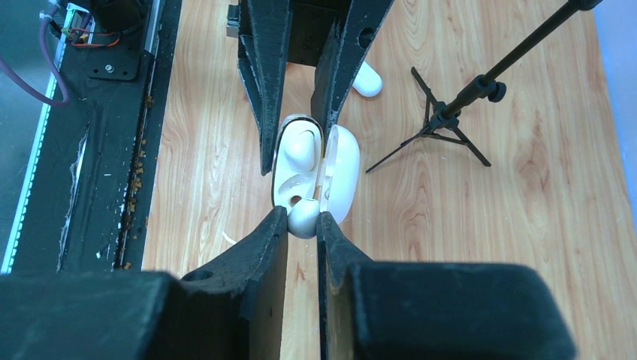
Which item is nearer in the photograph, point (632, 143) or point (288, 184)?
point (288, 184)

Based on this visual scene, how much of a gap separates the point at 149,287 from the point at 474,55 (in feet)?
1.990

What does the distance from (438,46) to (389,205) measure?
0.917 ft

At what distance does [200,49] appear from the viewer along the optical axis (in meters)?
0.485

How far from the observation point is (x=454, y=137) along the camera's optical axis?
49.1 centimetres

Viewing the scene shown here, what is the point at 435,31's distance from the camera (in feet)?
1.741

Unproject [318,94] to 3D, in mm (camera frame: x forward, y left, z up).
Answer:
(181, -2, 47)

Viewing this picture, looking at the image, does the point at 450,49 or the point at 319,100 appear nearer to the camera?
the point at 319,100

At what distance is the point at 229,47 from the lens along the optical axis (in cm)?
49.0

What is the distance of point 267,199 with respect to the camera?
44.3cm

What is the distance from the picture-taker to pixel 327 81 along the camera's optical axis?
16.3 cm

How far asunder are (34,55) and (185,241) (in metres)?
0.348

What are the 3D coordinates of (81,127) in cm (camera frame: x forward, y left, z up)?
(43.8, 32.1, 6.9)

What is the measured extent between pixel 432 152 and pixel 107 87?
481 mm

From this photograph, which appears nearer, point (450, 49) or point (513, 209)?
point (513, 209)

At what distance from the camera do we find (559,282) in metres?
0.452

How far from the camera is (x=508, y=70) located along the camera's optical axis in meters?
0.526

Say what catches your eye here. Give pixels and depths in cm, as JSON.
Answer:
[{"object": "microphone stand", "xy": [451, 112], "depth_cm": 39.8}]
